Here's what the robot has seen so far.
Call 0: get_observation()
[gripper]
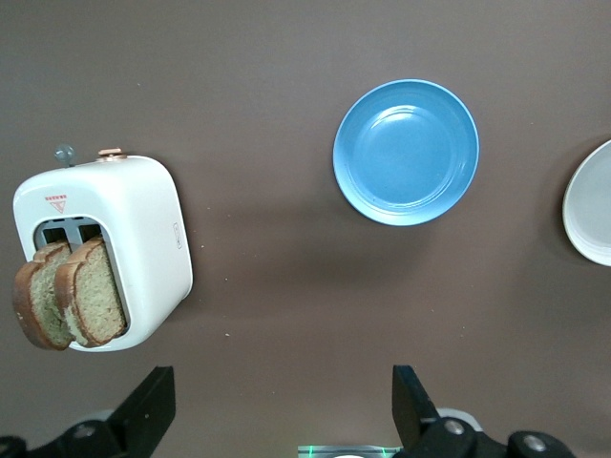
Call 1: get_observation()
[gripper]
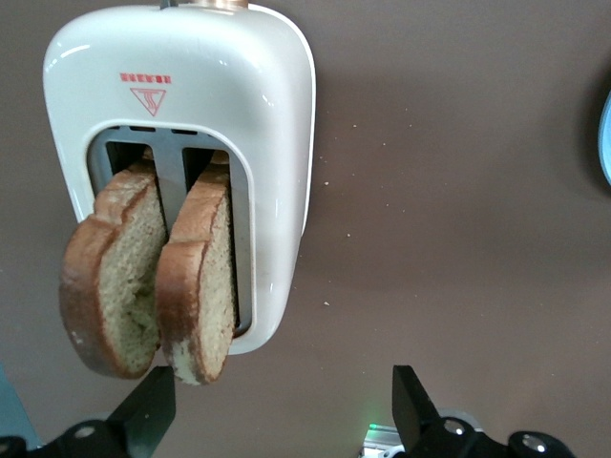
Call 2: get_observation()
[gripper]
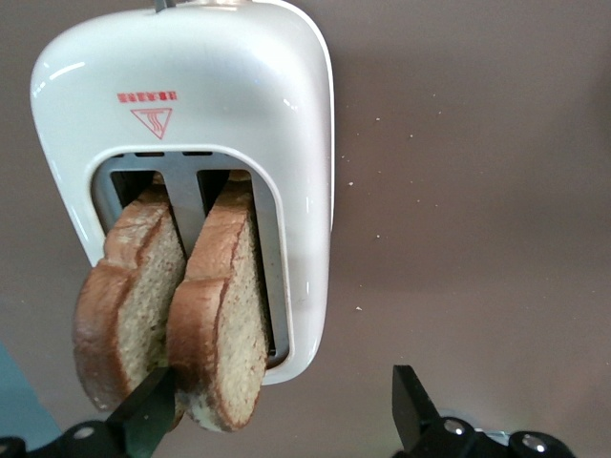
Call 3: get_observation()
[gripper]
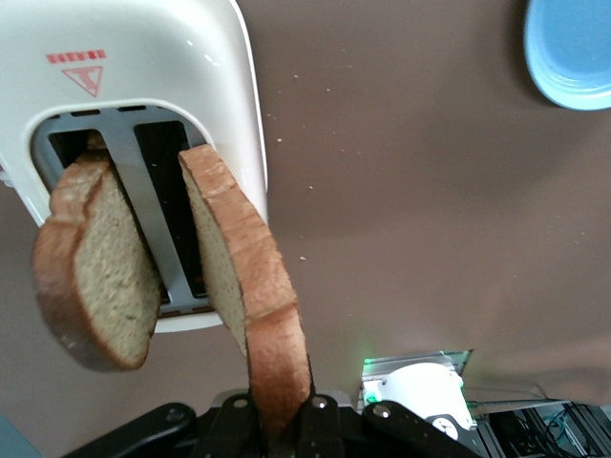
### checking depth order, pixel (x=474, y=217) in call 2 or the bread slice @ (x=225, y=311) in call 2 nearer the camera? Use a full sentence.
Out of pixel (x=474, y=217) in call 2 and the bread slice @ (x=225, y=311) in call 2, closest to the camera is the bread slice @ (x=225, y=311) in call 2.

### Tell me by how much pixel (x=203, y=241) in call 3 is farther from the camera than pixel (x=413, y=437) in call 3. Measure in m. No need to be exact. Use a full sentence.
Depth-wise, pixel (x=203, y=241) in call 3 exceeds pixel (x=413, y=437) in call 3 by 0.11m.

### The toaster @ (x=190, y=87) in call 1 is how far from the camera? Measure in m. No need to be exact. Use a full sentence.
The toaster @ (x=190, y=87) in call 1 lies at roughly 0.17m from the camera.

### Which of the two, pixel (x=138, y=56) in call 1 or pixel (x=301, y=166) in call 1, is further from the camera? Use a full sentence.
Comparing pixel (x=301, y=166) in call 1 and pixel (x=138, y=56) in call 1, the more distant object is pixel (x=301, y=166) in call 1.

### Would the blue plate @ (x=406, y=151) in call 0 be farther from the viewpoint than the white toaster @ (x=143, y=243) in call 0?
Yes

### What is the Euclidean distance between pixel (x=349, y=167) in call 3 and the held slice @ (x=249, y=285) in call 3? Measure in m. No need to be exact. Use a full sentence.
Measured in 3D, the distance from pixel (x=349, y=167) in call 3 to the held slice @ (x=249, y=285) in call 3 is 0.29m.

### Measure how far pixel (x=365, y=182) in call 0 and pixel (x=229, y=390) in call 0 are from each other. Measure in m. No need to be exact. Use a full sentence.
The distance of pixel (x=365, y=182) in call 0 from pixel (x=229, y=390) in call 0 is about 0.43m.

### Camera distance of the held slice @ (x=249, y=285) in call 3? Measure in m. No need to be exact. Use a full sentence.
The held slice @ (x=249, y=285) in call 3 appears at a camera distance of 0.13m.

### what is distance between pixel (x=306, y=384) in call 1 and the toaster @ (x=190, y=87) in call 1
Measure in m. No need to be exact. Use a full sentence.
The toaster @ (x=190, y=87) in call 1 lies at a distance from pixel (x=306, y=384) in call 1 of about 0.47m.

